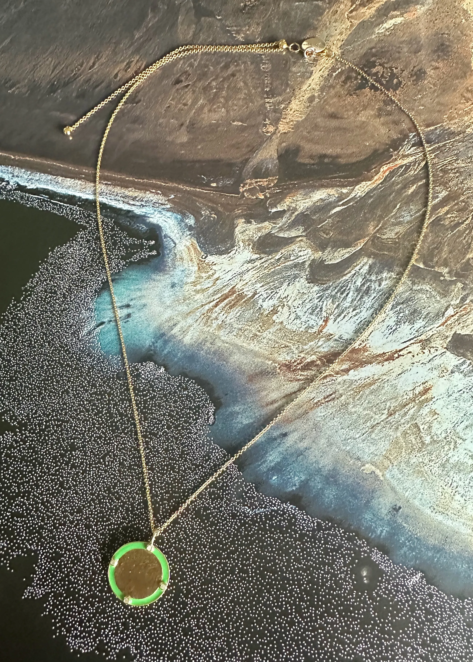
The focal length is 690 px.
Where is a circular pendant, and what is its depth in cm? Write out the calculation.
Pixel: (138, 573)
Endpoints: (138, 542), (138, 606)
Size in pixels = 606 - 542 = 64 px
True size ~ 2.1 cm
Depth = focal length * true size / size in pixels = 690 * 2.1 / 64 = 22.6 cm
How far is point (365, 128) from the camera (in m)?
0.293
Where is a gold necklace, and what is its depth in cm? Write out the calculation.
Pixel: (143, 557)
Endpoints: (135, 605), (282, 41)
Size in pixels = sqrt((282 - 135)**2 + (605 - 41)**2) = 583 px
True size ~ 19.6 cm
Depth = focal length * true size / size in pixels = 690 * 19.6 / 583 = 23.2 cm
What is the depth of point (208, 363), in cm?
25.9
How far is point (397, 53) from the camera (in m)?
0.303
